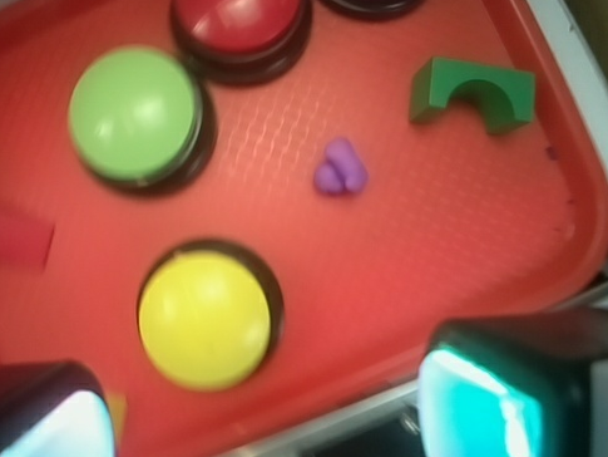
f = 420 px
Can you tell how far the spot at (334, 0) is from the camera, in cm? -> roughly 25.2 centimetres
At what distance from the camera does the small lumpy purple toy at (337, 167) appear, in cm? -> roughly 22.8 centimetres
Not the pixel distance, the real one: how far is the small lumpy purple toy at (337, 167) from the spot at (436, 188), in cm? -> roughly 7.1 centimetres
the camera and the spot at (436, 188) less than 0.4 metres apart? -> yes
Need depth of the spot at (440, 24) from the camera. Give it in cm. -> roughly 26.7 centimetres
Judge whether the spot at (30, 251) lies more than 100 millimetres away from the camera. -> yes
